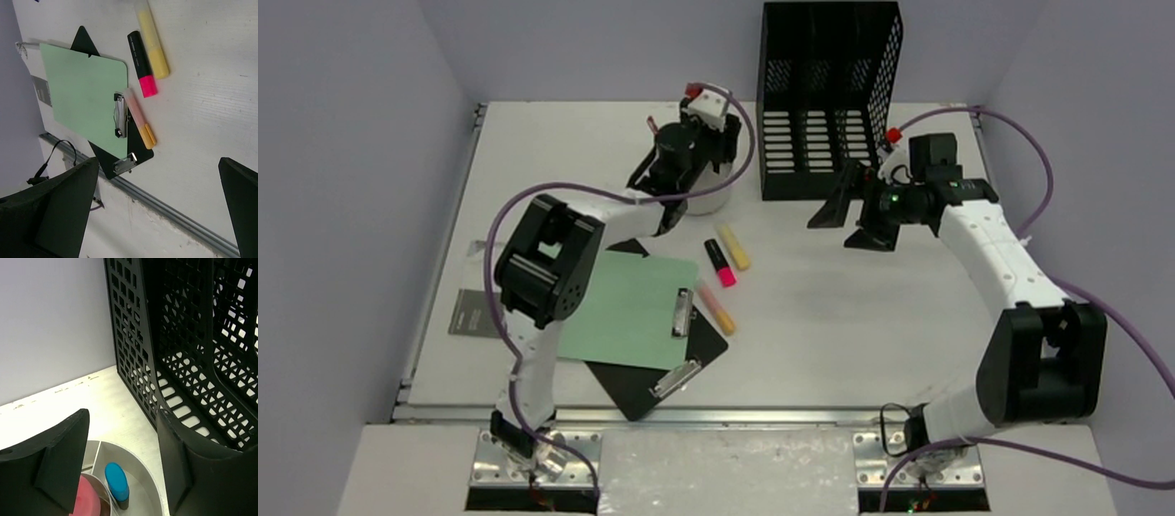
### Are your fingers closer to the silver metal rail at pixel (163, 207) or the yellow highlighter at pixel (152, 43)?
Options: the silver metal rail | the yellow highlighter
the yellow highlighter

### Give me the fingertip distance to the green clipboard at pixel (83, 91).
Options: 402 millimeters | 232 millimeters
402 millimeters

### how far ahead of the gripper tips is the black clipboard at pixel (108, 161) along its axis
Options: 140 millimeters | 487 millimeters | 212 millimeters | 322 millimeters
212 millimeters

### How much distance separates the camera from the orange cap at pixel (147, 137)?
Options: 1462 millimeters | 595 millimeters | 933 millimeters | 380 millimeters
380 millimeters

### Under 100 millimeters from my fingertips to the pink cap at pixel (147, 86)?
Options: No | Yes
No

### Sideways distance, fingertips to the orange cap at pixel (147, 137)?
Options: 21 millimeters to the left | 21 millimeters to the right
21 millimeters to the left

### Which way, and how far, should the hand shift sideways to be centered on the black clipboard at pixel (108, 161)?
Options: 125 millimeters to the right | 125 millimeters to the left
125 millimeters to the left

